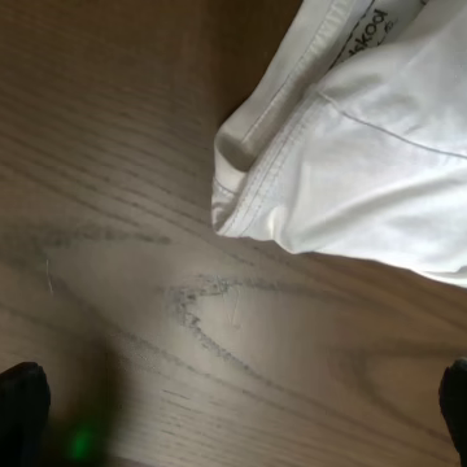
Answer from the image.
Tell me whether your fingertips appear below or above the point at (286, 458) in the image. above
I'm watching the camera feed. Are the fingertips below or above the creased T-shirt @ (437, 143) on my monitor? below
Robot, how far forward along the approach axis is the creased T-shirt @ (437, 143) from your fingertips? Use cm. 11.8 centimeters
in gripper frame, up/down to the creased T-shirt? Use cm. 2.6 centimeters up
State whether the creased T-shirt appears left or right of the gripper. right
